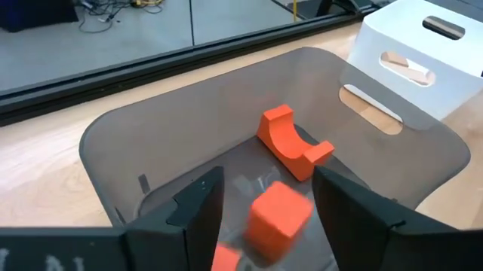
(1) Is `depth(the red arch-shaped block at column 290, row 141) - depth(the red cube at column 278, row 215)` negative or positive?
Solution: Positive
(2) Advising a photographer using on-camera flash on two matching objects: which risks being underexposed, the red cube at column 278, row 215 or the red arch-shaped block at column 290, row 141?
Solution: The red arch-shaped block
